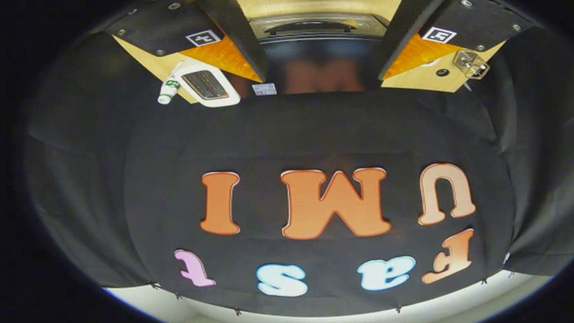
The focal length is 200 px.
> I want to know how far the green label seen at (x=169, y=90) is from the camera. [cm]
About 52.3 cm
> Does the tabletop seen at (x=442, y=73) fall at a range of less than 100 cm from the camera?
Yes
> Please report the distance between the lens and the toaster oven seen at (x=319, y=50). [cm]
About 35.6 cm
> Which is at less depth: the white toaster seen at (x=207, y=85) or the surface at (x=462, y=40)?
The surface at (x=462, y=40)
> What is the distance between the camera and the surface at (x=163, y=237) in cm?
About 79.9 cm
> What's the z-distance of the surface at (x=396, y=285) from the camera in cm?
About 60.5 cm
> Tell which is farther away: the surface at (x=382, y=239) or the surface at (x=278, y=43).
The surface at (x=382, y=239)
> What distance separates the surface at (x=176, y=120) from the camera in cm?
About 94.5 cm
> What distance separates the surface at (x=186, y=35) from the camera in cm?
About 7.2 cm
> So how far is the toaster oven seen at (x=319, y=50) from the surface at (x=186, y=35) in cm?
About 36.0 cm
